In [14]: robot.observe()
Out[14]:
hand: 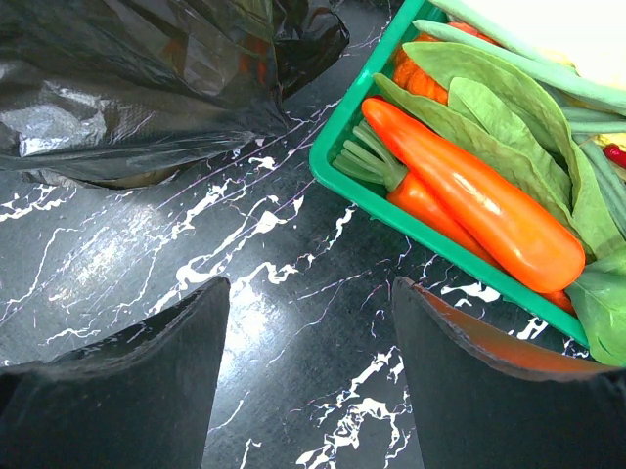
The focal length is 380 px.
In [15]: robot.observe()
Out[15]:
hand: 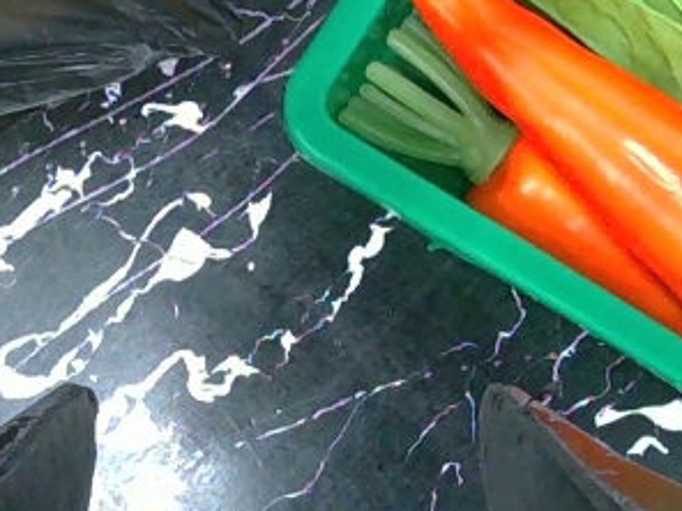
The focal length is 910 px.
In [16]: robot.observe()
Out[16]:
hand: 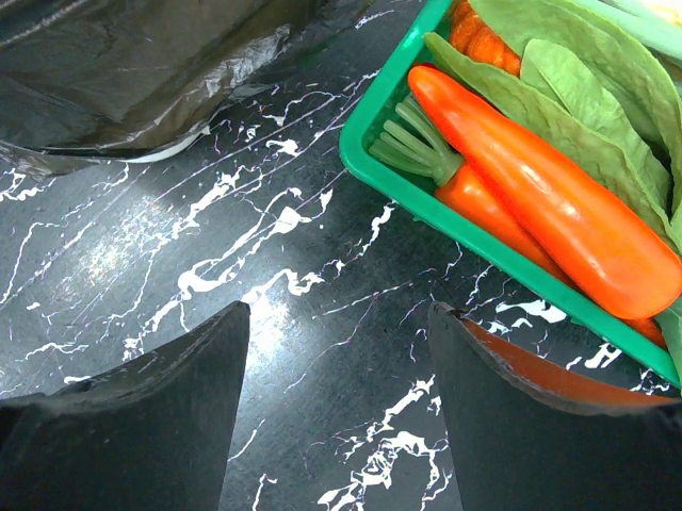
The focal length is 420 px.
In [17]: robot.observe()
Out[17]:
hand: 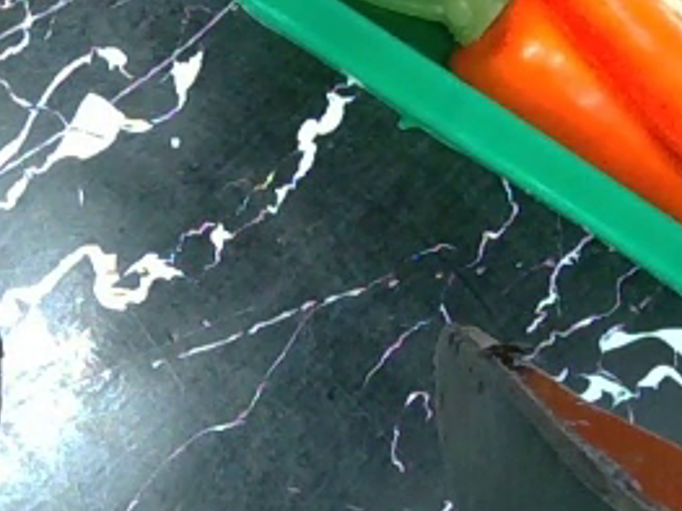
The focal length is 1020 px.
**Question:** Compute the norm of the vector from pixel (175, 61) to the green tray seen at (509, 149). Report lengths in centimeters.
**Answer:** 10.0 centimetres

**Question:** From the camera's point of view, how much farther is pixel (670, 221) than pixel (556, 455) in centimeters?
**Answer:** 12.8 centimetres

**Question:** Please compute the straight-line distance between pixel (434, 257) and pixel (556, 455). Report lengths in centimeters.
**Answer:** 18.7 centimetres

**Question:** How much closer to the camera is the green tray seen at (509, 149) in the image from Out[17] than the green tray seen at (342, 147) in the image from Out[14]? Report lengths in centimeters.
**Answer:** 5.1 centimetres

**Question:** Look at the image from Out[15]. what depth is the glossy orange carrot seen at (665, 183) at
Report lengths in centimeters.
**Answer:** 24.5 centimetres

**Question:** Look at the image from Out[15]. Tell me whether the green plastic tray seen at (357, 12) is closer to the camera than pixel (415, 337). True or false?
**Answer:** true

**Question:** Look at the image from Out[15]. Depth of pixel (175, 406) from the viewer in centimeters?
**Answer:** 30.4 centimetres

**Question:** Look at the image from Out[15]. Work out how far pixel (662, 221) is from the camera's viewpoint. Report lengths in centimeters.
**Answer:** 24.8 centimetres

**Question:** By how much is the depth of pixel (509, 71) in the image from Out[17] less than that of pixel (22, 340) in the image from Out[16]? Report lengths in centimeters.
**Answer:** 3.8 centimetres

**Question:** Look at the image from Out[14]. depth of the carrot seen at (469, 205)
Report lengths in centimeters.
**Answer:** 24.3 centimetres

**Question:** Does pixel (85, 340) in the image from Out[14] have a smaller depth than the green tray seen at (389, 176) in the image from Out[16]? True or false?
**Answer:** false

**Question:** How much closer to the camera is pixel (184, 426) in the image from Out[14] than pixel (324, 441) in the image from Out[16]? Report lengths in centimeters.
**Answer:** 18.9 centimetres

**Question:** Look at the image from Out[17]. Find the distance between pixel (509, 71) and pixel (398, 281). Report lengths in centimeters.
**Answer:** 7.0 centimetres

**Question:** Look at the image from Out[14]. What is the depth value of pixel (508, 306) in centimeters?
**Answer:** 31.3 centimetres

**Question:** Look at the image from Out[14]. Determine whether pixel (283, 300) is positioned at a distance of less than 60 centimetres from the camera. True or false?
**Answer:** true

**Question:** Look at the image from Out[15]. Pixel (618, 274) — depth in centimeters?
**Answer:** 27.1 centimetres

